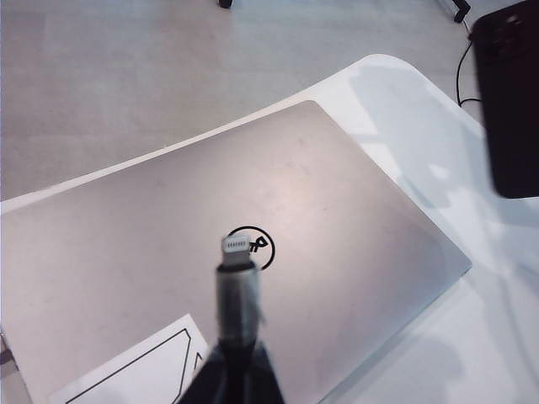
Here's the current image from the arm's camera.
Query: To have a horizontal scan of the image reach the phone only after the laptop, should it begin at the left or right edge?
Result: left
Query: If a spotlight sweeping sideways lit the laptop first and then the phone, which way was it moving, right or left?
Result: right
